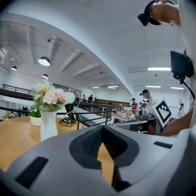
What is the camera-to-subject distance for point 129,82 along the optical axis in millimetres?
3505

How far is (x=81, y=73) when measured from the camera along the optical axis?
4697mm

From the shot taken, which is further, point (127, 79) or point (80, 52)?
point (127, 79)

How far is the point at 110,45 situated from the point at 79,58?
2.348m

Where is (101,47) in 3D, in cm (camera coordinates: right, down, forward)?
(7.3, -139.2, 128.1)

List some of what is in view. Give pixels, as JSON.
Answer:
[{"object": "vase", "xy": [48, 125]}]

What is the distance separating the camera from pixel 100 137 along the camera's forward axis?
0.090 meters

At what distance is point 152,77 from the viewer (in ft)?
9.974

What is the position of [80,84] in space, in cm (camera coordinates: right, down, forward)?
(-200.7, -156.9, 629.6)

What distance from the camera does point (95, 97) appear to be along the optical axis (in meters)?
6.260

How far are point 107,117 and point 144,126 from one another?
1.741 m

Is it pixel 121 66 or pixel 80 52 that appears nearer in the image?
pixel 121 66

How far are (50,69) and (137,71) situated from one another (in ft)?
22.393

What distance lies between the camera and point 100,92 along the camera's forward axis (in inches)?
247.07

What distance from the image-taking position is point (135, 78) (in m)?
3.941

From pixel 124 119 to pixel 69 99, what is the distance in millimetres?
1159

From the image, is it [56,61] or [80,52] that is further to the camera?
[56,61]

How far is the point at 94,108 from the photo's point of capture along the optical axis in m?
4.158
